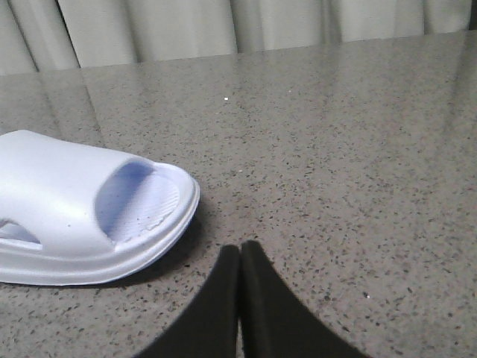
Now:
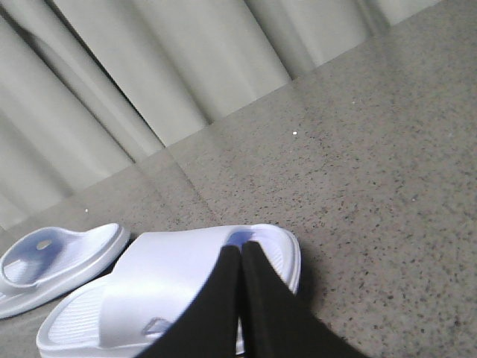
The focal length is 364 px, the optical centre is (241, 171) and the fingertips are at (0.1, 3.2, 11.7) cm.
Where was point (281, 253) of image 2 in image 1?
[178, 195]
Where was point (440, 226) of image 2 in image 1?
[335, 214]
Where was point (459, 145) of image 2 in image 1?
[371, 154]
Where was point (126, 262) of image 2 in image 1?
out of view
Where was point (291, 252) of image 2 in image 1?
[190, 196]
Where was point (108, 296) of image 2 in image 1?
out of view
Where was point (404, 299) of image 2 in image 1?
[284, 267]
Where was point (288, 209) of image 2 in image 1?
[197, 163]
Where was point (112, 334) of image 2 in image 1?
out of view
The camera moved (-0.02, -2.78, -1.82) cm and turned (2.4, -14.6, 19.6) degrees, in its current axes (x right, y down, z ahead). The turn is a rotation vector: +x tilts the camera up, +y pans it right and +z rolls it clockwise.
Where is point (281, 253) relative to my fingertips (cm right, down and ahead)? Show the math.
Same point in image 1: (178, 195)
Lens distortion: small
Without the rotation = (178, 195) rotated by (-2.4, 14.6, -19.6) degrees = (284, 214)
Shift in y = 214 - 253 = -39 px
Pixels from centre = 214 - 171 = 43 px
Depth = (focal length * move down - pixels from centre * move ahead) / shift = (364 * (-2.78) - 43 * (-1.82)) / (-39) = (-1011.92 - (-78.26)) / (-39) = -933.66 / (-39) = 23.9 cm
Right of the camera = (x - centre x) * depth / focal length = (281 - 241) * 23.9 / 364 = 2.6 cm
Down from the camera = (y - centre y) * depth / focal length = (253 - 171) * 23.9 / 364 = 5.4 cm
Offset = (right, down, depth) - fingertips = (2.6, 5.4, 23.9) - (0.1, 3.2, 11.7) = (2.5, 2.2, 12.2) cm
Between the fingers? no
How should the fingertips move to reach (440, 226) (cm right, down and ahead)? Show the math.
Same point in image 1: (335, 214)
Lens distortion: small
Without the rotation = (335, 214) rotated by (-2.4, 14.6, -19.6) degrees = (456, 180)
Shift in y = 180 - 226 = -46 px
Pixels from centre = 180 - 171 = 9 px
Depth = (focal length * move down - pixels from centre * move ahead) / shift = (364 * (-2.78) - 9 * (-1.82)) / (-46) = (-1011.92 - (-16.38)) / (-46) = -995.54 / (-46) = 21.6 cm
Right of the camera = (x - centre x) * depth / focal length = (440 - 241) * 21.6 / 364 = 11.8 cm
Down from the camera = (y - centre y) * depth / focal length = (226 - 171) * 21.6 / 364 = 3.3 cm
Offset = (right, down, depth) - fingertips = (11.8, 3.3, 21.6) - (0.1, 3.2, 11.7) = (11.7, 0.1, 9.9) cm
Between the fingers? no
